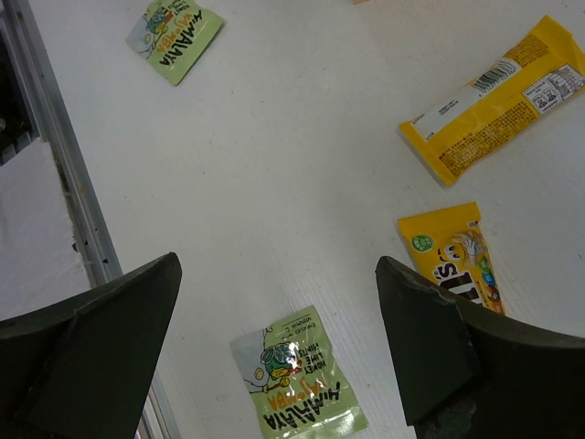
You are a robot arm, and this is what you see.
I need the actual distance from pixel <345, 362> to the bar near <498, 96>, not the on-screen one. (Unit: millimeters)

245mm.

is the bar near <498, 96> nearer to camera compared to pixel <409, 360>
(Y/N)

N.

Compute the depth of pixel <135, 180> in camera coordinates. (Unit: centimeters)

39.9cm.

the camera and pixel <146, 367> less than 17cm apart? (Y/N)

Y.

